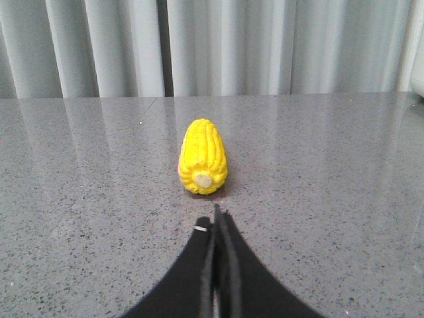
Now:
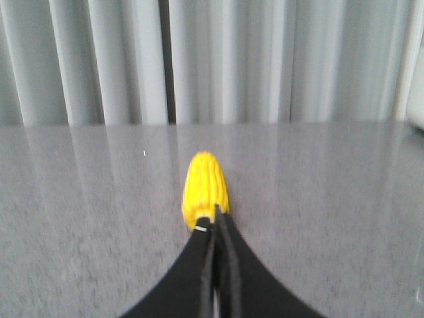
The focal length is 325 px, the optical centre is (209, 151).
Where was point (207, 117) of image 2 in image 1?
[205, 90]
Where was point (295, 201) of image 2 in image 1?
[296, 164]
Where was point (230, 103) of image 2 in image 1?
[229, 74]
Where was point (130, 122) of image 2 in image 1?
[126, 96]
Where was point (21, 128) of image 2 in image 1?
[14, 101]
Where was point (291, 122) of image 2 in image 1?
[291, 95]
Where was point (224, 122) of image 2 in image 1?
[223, 95]
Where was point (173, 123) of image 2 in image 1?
[171, 97]
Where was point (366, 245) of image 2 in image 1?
[369, 204]
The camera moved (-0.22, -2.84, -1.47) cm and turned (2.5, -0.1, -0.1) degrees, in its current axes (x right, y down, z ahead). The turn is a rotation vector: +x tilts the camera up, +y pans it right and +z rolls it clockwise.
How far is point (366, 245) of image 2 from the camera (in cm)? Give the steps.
In image 1: (369, 204)
Lens distortion: small
Corrected for the turn = (369, 204) rotated by (-2.5, 0.1, 0.1) degrees = (371, 219)
Disparity in y = 219 - 245 = -26 px
Pixels from centre = 219 - 151 = 68 px
Depth = (focal length · move down - pixels from centre · move ahead) / disparity = (325 · (-2.84) - 68 · (-1.47)) / (-26) = (-923 - (-99.96)) / (-26) = -823.04 / (-26) = 31.7 cm
